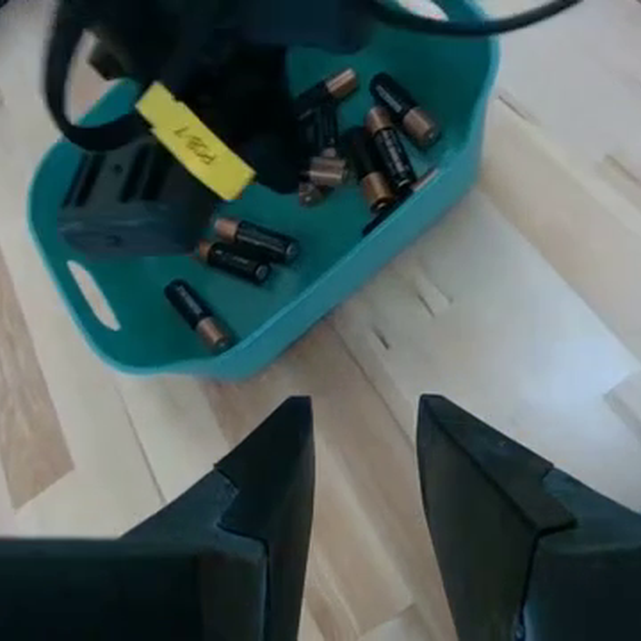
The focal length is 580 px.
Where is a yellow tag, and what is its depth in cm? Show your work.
Location: (202, 152)
Endpoints: (142, 94), (241, 189)
Span in pixels = √((241 − 142)² + (189 − 94)²) = 137 px
True span ≈ 4.3 cm
Depth = focal length × true span / span in pixels = 580 × 4.3 / 137 = 18.2 cm
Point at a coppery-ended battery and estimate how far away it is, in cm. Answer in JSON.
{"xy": [186, 301], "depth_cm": 30.8}
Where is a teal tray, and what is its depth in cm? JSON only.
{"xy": [444, 68], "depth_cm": 27.8}
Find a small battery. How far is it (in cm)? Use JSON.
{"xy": [221, 257], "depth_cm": 30.8}
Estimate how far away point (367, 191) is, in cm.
28.8
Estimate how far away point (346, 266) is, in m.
0.245
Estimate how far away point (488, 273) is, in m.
0.269
